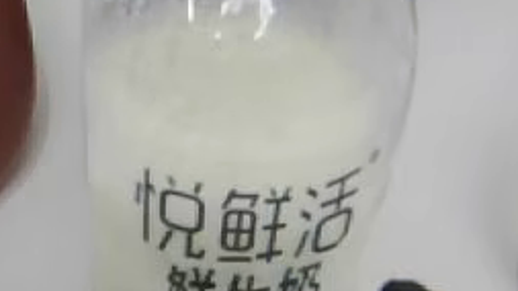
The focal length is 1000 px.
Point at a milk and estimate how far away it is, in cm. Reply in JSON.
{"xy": [234, 136], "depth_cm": 13.8}
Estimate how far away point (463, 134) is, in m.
0.280
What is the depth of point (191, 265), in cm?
15.3
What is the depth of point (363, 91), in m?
0.142
